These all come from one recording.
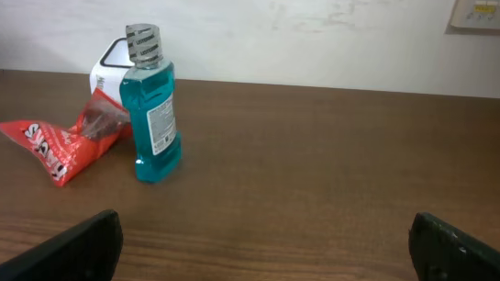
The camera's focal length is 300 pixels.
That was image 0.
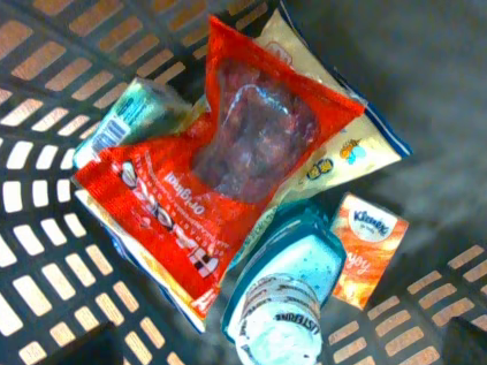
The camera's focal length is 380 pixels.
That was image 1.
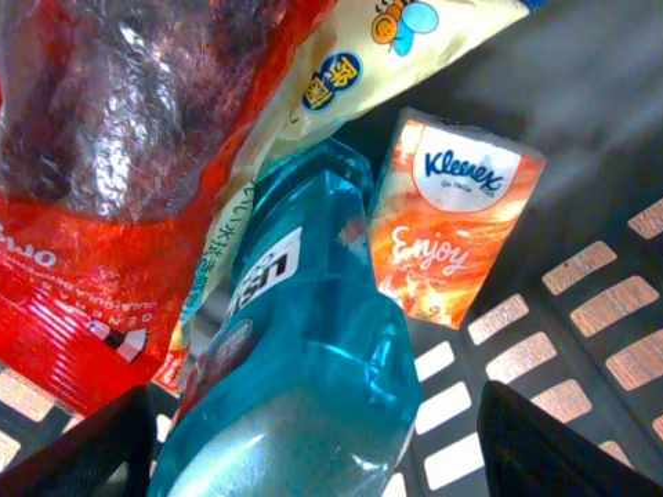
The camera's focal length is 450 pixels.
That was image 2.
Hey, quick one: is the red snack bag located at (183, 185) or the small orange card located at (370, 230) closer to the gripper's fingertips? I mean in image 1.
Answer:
the red snack bag
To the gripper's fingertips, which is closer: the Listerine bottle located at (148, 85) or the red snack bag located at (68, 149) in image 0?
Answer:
the Listerine bottle
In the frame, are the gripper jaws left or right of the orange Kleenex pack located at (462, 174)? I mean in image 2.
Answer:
left
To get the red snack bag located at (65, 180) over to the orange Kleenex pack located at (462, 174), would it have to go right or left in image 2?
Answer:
right
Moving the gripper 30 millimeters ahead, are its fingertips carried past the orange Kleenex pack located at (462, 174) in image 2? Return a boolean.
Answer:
false
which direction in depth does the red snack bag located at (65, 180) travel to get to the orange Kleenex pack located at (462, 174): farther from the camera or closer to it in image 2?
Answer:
farther
